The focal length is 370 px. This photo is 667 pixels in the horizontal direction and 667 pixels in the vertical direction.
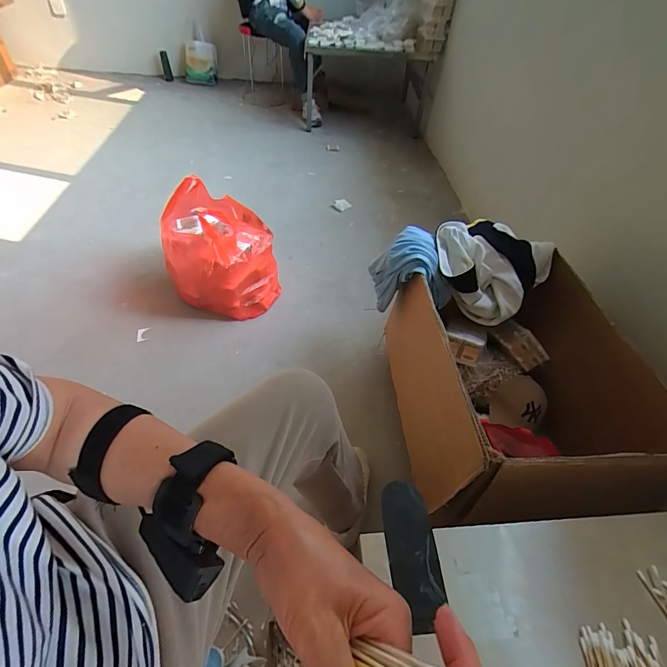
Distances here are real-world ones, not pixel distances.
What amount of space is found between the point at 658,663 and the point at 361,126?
2.695m

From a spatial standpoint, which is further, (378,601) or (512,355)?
(512,355)

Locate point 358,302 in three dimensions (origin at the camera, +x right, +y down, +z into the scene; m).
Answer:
(0.096, -0.117, 1.396)

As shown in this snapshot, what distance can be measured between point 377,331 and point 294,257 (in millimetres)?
570

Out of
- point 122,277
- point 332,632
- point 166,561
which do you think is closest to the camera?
point 332,632

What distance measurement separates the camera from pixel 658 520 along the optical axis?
1.607ft

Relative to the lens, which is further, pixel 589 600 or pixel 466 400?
pixel 466 400

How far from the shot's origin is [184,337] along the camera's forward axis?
1.234 meters

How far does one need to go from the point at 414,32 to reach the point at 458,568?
2.703 metres

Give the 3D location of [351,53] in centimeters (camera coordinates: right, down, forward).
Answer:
(10.3, -160.4, 209.3)

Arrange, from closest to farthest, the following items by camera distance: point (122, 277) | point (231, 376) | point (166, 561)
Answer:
1. point (166, 561)
2. point (231, 376)
3. point (122, 277)

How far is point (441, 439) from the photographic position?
74.7cm

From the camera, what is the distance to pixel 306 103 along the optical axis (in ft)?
8.149

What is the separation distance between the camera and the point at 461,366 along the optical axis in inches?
41.65

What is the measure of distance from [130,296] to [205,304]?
1.034 feet

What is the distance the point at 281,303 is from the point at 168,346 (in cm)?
41.8

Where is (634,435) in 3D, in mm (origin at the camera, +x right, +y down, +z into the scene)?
(656, 222, 798)

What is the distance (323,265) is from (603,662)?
53.00 inches

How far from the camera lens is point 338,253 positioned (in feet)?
5.263

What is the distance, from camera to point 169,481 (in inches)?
10.07

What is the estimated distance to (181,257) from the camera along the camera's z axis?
121.5cm

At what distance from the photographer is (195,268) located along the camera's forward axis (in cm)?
120.2

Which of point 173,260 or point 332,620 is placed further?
point 173,260
